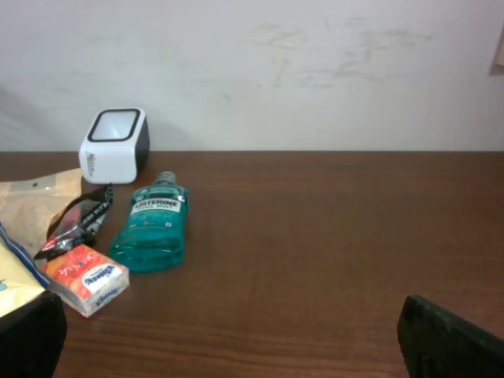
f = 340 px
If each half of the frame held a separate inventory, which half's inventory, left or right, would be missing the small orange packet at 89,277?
Right.

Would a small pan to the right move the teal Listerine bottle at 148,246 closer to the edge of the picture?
Yes.

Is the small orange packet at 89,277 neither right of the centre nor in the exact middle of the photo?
Yes.

